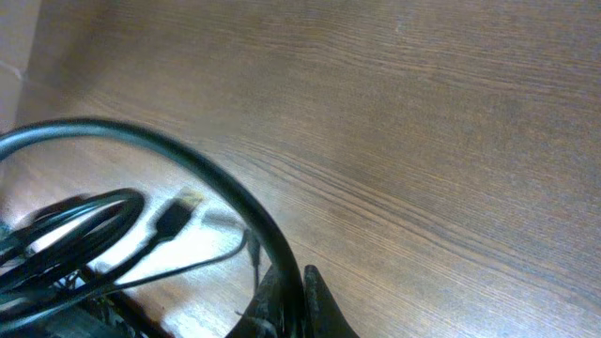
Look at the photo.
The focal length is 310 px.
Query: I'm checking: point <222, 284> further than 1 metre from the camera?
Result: no
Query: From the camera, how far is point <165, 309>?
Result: around 0.51 metres
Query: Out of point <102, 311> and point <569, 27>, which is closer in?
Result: point <569, 27>
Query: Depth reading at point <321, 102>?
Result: around 0.40 metres
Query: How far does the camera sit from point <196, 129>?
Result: around 0.50 metres
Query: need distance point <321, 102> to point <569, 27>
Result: around 0.26 metres
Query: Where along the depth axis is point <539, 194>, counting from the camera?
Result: around 0.29 metres
